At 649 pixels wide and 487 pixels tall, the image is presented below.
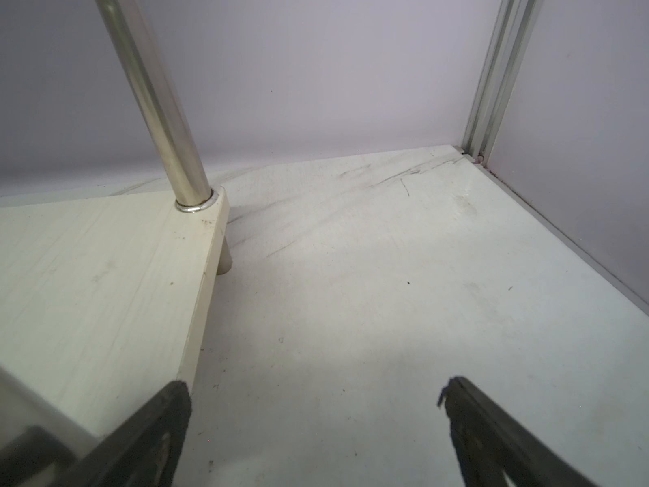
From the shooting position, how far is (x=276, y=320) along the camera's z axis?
0.20m

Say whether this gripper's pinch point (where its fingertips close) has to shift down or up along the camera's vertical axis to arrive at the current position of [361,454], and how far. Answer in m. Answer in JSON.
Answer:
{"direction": "down", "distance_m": 0.055}

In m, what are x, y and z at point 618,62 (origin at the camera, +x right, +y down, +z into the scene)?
(0.268, -0.154, 0.256)

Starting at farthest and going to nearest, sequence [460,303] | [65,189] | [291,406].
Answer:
[65,189] > [460,303] > [291,406]

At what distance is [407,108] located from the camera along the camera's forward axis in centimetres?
39.7

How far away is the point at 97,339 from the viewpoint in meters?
0.12

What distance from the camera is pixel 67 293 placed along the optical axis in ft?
0.46

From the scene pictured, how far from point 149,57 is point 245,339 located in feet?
0.57

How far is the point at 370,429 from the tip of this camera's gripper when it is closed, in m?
0.08

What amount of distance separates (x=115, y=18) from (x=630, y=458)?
339 mm

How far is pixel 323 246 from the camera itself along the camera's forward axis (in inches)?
10.28

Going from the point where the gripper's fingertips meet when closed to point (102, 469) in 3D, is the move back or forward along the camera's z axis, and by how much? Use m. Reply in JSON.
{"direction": "back", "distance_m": 0.037}

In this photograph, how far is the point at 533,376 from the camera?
0.577 ft

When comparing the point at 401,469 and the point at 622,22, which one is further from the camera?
the point at 622,22

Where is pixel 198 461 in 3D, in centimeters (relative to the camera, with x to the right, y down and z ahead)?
(-6.7, 10.7, 14.3)

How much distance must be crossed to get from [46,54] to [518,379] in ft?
1.76

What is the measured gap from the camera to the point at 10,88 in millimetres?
309

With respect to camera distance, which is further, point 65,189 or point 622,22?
point 65,189

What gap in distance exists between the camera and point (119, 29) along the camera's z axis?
13.8 centimetres

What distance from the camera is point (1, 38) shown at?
0.927 ft

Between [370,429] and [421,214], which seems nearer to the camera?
[370,429]

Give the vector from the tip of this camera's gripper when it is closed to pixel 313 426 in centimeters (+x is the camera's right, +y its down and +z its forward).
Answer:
(-0.3, 4.7, 5.9)

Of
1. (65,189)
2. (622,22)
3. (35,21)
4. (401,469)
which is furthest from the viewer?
(65,189)

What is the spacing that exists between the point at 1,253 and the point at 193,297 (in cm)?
13.6

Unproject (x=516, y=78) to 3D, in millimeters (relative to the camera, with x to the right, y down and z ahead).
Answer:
(248, -198, 358)

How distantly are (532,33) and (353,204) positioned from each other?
0.29 metres

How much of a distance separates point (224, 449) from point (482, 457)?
0.13 metres
